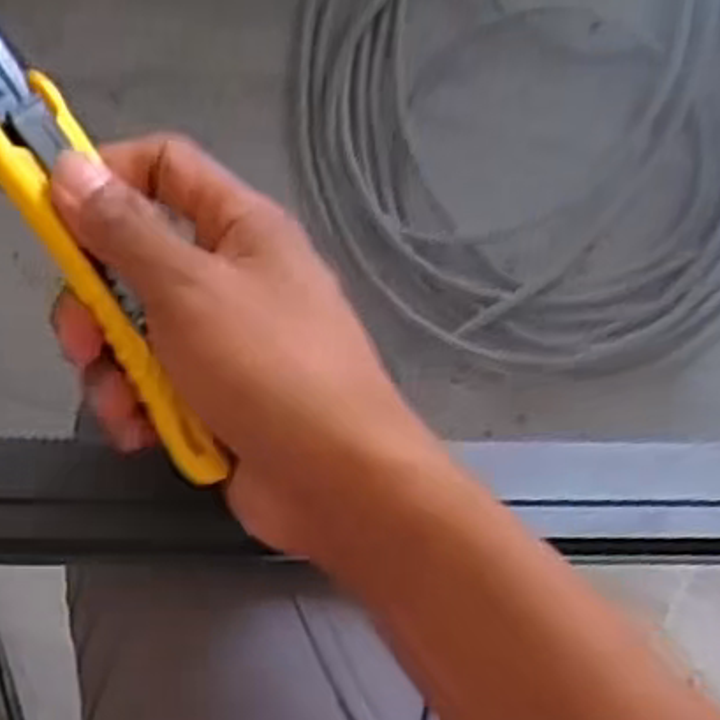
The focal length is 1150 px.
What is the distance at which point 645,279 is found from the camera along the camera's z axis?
0.67m

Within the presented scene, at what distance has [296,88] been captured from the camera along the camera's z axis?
66.9cm

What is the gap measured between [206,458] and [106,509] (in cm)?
6.6

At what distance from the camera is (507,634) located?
0.29 meters

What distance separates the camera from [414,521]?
0.958ft

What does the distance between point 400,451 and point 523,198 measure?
40.6cm

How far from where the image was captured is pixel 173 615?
0.38m

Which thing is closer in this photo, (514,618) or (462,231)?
(514,618)

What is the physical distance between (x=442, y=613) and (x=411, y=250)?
385 mm

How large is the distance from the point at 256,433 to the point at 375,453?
32 millimetres

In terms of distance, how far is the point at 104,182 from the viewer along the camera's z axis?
0.32 metres

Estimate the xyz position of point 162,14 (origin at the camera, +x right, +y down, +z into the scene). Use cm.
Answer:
(-11.5, -19.9, 67.3)

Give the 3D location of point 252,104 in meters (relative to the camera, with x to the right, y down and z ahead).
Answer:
(-0.063, -0.146, 0.671)

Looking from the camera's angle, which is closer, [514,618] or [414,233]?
[514,618]

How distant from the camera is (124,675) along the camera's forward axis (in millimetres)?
388

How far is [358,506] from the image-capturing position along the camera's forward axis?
0.970 ft

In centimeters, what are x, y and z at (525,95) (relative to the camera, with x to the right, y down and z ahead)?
(9.2, -14.8, 67.6)

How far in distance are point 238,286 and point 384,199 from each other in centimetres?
37.6

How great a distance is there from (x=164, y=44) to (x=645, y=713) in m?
0.51

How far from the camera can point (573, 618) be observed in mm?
287
